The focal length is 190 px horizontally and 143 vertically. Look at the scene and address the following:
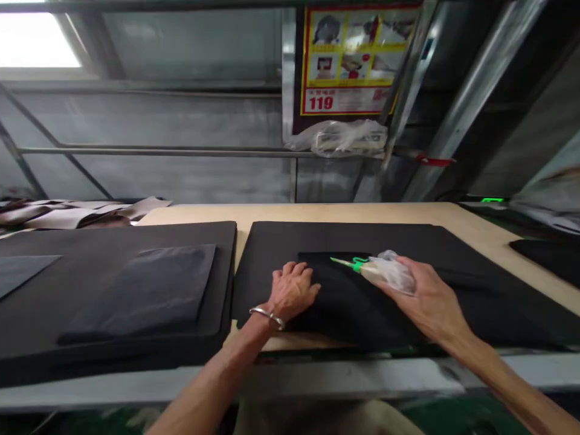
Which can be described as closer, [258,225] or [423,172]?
[258,225]

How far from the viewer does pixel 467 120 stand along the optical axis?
2.840 feet

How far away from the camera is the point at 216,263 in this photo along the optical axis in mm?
412

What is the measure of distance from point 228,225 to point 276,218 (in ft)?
0.586

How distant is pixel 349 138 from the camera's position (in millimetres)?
746

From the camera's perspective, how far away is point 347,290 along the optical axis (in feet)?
1.303

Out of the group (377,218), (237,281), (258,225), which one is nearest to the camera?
(237,281)

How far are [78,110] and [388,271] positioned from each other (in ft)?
7.704

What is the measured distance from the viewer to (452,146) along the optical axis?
0.942 m

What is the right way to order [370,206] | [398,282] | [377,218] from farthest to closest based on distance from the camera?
[370,206] → [377,218] → [398,282]

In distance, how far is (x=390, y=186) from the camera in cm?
173.5

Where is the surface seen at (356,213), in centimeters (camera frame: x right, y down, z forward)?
(24.4, -1.9, 73.3)

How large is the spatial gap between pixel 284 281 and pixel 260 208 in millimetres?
496

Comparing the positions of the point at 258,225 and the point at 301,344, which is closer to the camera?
the point at 301,344

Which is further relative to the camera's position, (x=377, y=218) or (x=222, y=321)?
(x=377, y=218)

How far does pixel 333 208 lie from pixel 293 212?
16.9cm

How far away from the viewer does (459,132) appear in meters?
0.893

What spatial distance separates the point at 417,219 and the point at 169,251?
0.779m

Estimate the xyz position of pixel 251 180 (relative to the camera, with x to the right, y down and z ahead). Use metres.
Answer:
(-0.316, -0.406, 1.568)

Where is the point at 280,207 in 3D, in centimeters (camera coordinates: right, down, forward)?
(-4.4, -5.8, 81.2)

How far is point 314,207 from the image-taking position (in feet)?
2.622

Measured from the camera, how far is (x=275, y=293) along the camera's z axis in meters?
0.342

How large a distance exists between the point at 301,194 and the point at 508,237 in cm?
128.7
